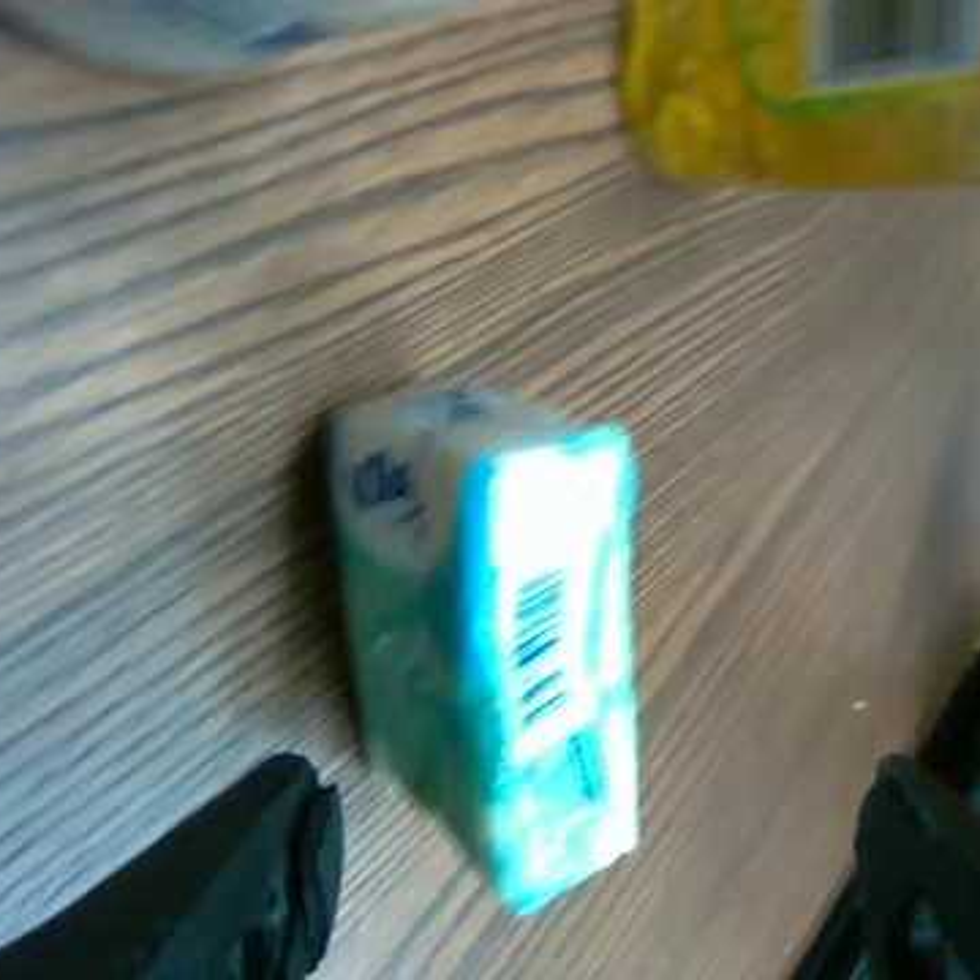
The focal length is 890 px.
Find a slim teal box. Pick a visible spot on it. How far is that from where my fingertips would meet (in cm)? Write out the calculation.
Where the fingertips would meet: at (560, 805), depth ≈ 9.5 cm
Slim teal box: at (485, 491), depth ≈ 11.6 cm
Forward = object depth − fingertip depth = 11.6 − 9.5 = 2.1 cm
Right of the fingertips ≈ -1.0 cm
Down from the fingertips ≈ -3.4 cm
Total distance = √(forward² + right² + down²) = √(2.1² + (-1.0)² + (-3.4)²) = 4.1 cm
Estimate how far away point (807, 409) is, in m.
0.281
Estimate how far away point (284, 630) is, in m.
0.150
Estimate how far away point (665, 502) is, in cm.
23.0
